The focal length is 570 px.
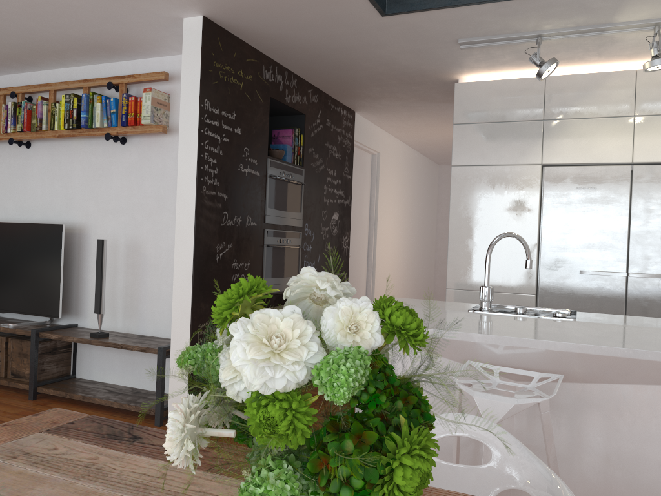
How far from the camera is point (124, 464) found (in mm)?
1182

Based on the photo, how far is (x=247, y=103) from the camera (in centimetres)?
380

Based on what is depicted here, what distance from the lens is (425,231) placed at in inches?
329

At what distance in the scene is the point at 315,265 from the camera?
4.89 metres

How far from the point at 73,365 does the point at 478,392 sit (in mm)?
3508

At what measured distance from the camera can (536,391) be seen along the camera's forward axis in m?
2.08

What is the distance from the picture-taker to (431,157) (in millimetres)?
8195

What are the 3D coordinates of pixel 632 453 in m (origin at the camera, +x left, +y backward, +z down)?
(-1.13, -2.14, 0.77)

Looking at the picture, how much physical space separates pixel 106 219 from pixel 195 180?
1.34 m

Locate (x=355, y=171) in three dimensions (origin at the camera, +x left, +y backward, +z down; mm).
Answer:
(-264, -5937, -793)

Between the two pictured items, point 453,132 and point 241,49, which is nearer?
point 241,49

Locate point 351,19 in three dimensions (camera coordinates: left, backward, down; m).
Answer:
(-0.12, -3.31, -1.32)

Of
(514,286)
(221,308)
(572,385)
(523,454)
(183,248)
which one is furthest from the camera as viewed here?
(514,286)

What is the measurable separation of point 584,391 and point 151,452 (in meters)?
1.69

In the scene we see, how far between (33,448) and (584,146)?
374 cm

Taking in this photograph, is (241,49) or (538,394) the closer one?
(538,394)

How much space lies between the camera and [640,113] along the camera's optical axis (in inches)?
148

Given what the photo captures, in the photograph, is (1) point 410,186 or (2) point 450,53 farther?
(1) point 410,186

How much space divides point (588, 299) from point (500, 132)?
1.32 m

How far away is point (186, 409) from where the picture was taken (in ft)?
2.13

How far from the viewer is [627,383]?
7.05 feet

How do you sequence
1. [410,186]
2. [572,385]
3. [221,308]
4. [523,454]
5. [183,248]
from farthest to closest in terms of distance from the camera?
[410,186]
[183,248]
[572,385]
[523,454]
[221,308]

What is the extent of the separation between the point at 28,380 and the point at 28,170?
5.54 ft
